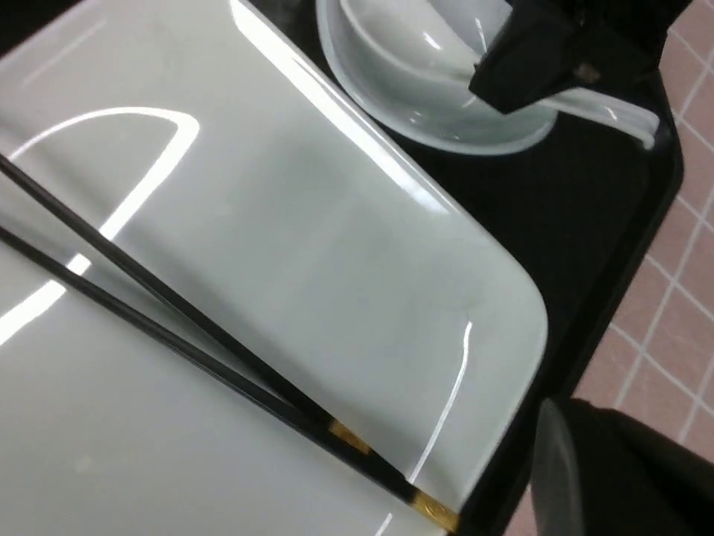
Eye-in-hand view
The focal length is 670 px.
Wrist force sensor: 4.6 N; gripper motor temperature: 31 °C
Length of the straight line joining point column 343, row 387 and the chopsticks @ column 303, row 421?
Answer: 2.4 centimetres
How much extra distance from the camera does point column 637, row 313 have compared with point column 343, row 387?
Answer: 6.9 centimetres
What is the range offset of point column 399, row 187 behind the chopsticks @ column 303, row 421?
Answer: 4.5 centimetres
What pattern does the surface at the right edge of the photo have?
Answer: It is a pinkish surface with a grid of pale lines, like tiles.
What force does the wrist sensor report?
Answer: 4.6 N.
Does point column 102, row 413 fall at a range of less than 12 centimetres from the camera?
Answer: No
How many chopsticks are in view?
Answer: Two chopsticks.
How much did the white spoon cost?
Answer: The photo can't tell us that.
